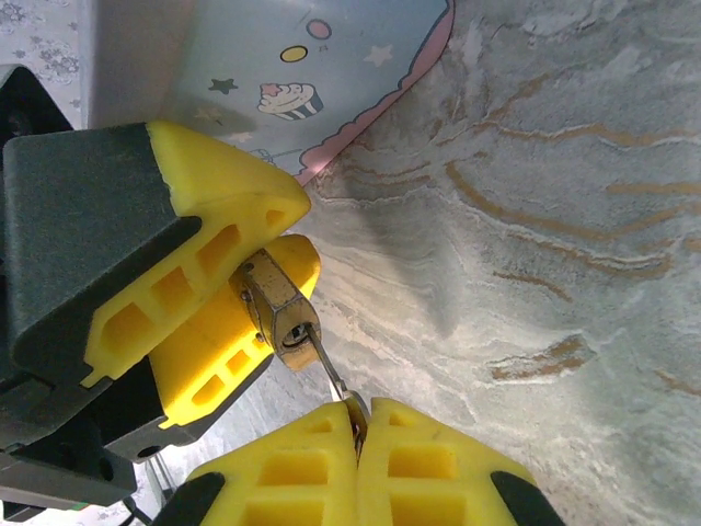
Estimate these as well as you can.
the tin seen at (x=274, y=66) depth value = 96 millimeters
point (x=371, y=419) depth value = 82 millimeters
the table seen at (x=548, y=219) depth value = 83 millimeters
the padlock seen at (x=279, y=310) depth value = 95 millimeters
